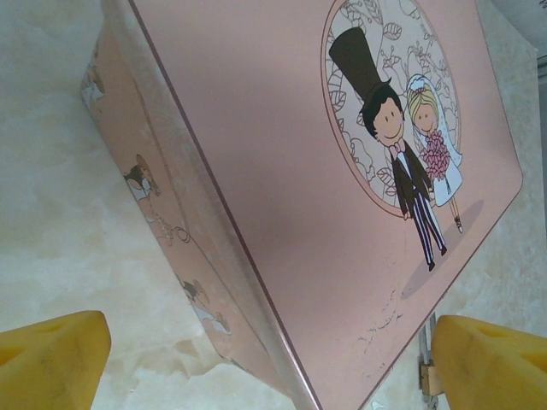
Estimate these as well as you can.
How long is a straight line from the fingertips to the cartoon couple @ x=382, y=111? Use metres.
0.112 metres.

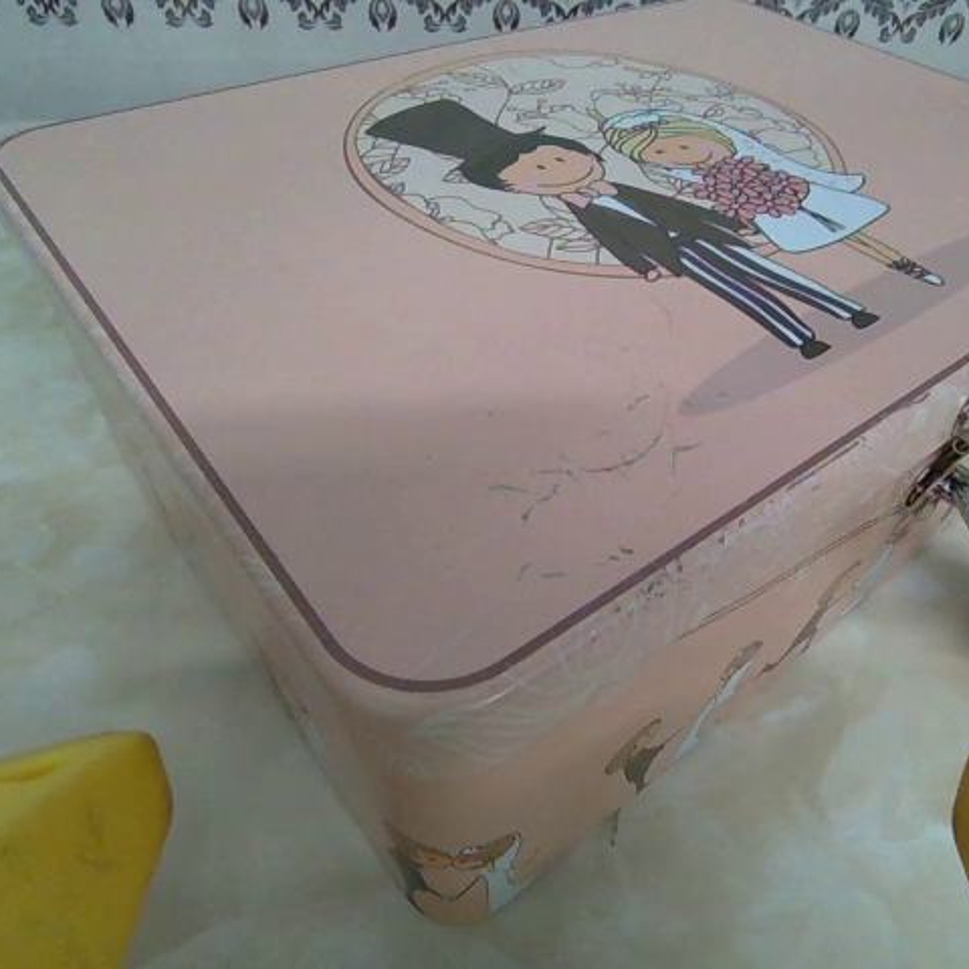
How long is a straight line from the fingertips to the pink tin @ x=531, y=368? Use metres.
0.064 metres.

